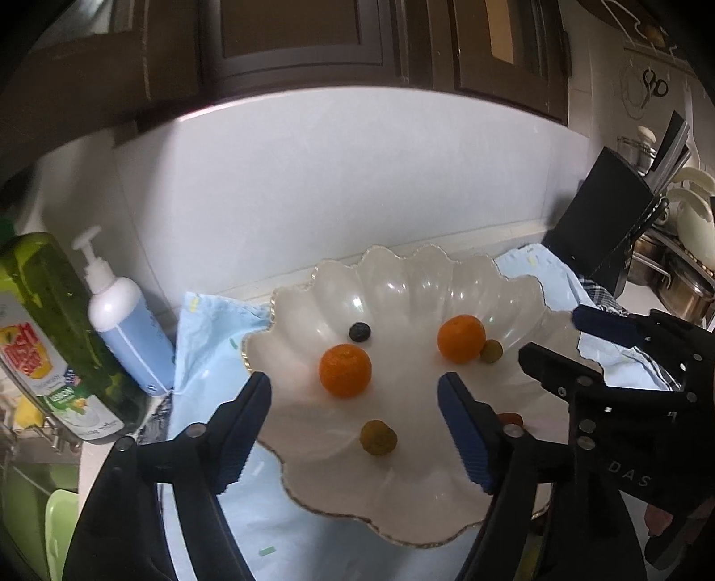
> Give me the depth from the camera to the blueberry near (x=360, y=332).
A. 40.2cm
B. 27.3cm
B. 27.3cm
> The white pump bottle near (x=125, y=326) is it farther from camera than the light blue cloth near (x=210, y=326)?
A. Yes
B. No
B. No
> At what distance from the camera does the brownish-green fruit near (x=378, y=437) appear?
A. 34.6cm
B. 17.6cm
B. 17.6cm
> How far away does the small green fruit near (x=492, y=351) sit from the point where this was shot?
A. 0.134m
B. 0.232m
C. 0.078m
B. 0.232m
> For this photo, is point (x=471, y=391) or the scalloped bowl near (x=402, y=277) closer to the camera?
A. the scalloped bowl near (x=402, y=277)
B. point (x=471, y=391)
B. point (x=471, y=391)
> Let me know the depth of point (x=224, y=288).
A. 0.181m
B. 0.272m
B. 0.272m
